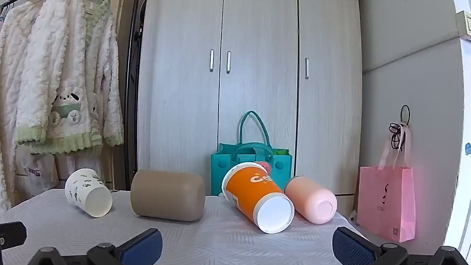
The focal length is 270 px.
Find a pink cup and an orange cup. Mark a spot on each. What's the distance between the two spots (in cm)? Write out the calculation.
Pink cup: pixel (315, 202), depth ≈ 39.8 cm
Orange cup: pixel (247, 186), depth ≈ 40.8 cm
Gap across the image ≈ 10.7 cm
Depth gap = 40.8 - 39.8 = 1.0 cm
Total distance = √(gap across the image² + depth gap²) = √(10.7² + 1.0²) = 10.7 cm
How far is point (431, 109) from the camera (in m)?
0.724
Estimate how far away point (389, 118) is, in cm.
100.4
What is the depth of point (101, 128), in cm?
96.3
